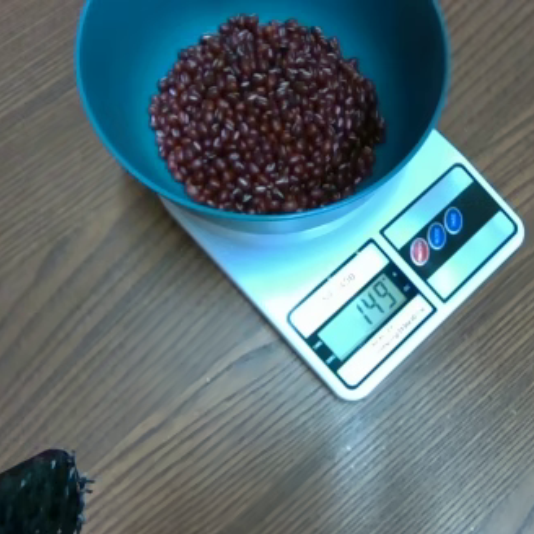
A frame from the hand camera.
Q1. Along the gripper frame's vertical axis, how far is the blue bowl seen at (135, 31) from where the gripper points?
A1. 75 mm up

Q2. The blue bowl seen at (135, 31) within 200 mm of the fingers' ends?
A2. No

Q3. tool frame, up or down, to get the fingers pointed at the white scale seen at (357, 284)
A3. Down

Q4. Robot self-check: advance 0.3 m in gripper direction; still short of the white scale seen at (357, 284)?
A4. No

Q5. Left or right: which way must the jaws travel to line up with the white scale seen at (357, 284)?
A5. Right

